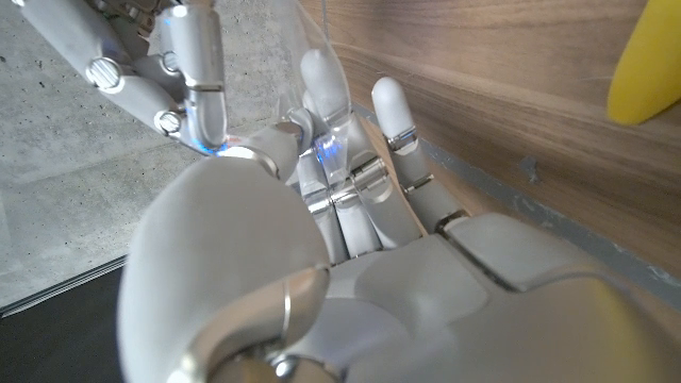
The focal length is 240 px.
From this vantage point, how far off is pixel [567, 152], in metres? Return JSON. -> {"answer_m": 0.167}
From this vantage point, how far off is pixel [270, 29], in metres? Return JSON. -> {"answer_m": 0.607}
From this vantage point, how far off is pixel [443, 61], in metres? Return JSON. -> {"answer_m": 0.238}
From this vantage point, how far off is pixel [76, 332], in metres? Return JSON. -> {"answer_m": 0.499}
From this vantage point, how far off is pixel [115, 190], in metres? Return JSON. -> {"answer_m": 0.645}
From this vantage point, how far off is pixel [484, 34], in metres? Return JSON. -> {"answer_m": 0.194}
